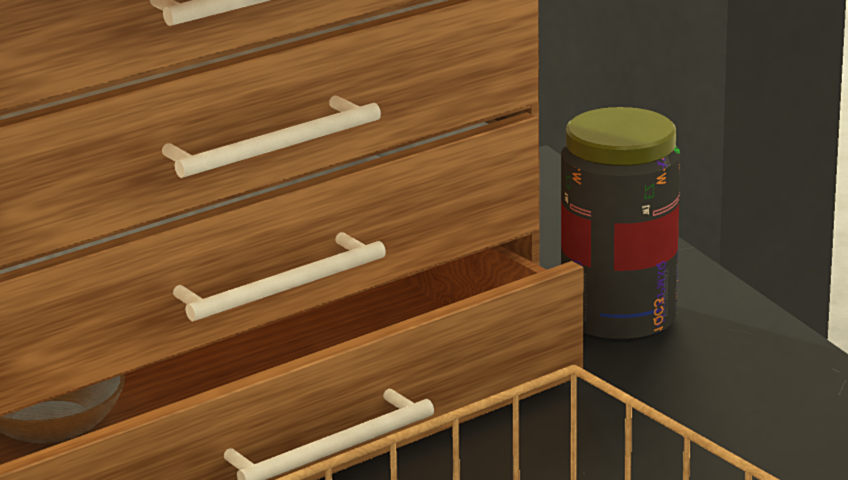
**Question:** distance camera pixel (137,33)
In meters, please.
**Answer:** 1.33

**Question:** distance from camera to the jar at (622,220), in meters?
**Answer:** 1.60

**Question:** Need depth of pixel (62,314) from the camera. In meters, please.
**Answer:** 1.36

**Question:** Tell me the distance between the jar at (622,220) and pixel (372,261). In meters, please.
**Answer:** 0.20

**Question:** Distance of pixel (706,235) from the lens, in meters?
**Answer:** 2.94

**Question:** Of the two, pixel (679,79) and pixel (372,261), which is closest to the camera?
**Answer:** pixel (372,261)

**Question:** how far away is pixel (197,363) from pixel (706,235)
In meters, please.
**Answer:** 1.43

